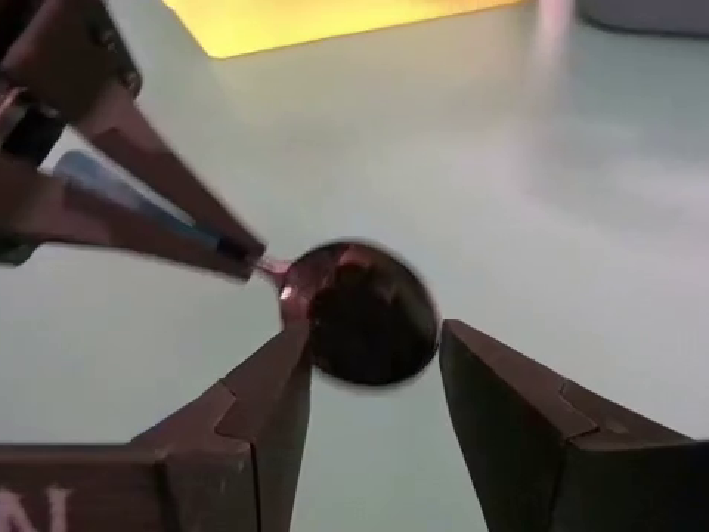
**Depth estimate for pixel column 324, row 225, please. A rough figure will do. Tell me briefly.**
Maybe 27 centimeters.

**Depth estimate for pixel column 285, row 340, please. A rough figure will do. Tell me briefly.**
Maybe 9 centimeters.

**Depth estimate for pixel column 643, row 123, please. A rough figure will do. Tell me briefly.**
Maybe 25 centimeters.

**Depth estimate for pixel column 191, row 101, please. A rough figure will do. Tell me briefly.**
Maybe 34 centimeters.

**Depth estimate for pixel column 374, row 28, please. A rough figure will do. Tell me briefly.**
Maybe 32 centimeters.

**Depth estimate for pixel column 341, row 299, please. A rough figure will do. Tell me briefly.**
Maybe 11 centimeters.

